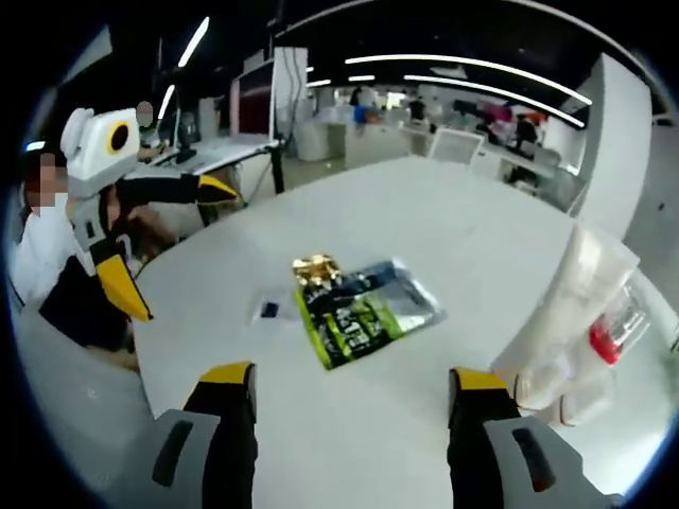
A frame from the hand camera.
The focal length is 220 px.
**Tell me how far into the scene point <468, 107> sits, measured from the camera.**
Point <468, 107> is at a depth of 2.805 m.

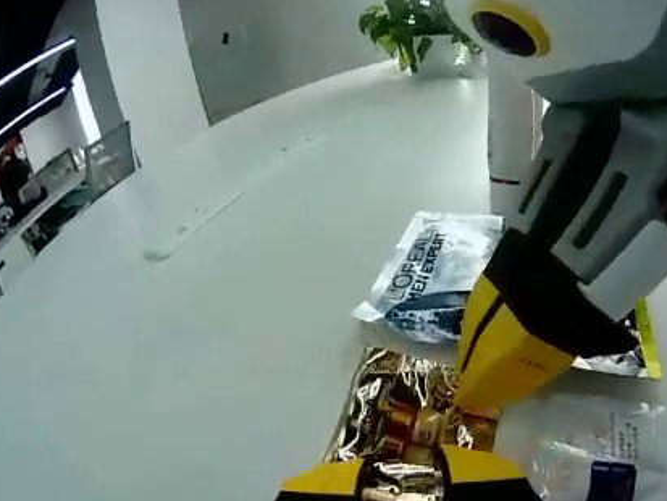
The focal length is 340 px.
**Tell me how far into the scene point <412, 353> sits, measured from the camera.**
Point <412, 353> is at a depth of 0.151 m.

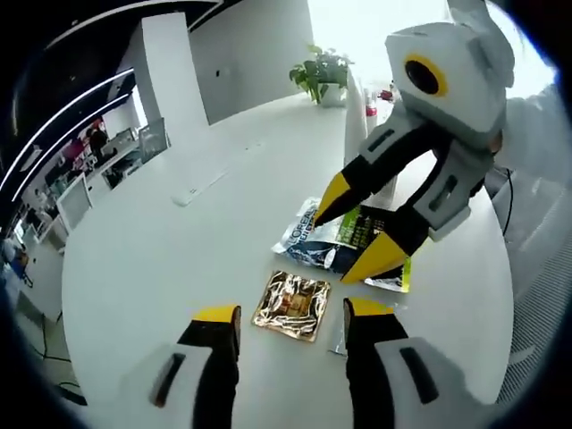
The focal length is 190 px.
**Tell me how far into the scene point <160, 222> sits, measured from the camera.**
Point <160, 222> is at a depth of 0.303 m.

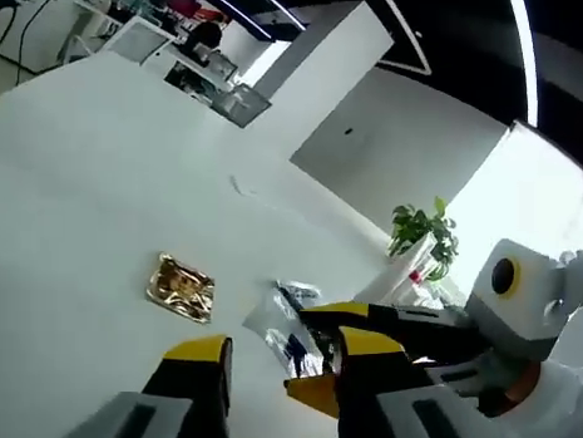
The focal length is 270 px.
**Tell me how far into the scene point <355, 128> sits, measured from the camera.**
Point <355, 128> is at a depth of 3.471 m.

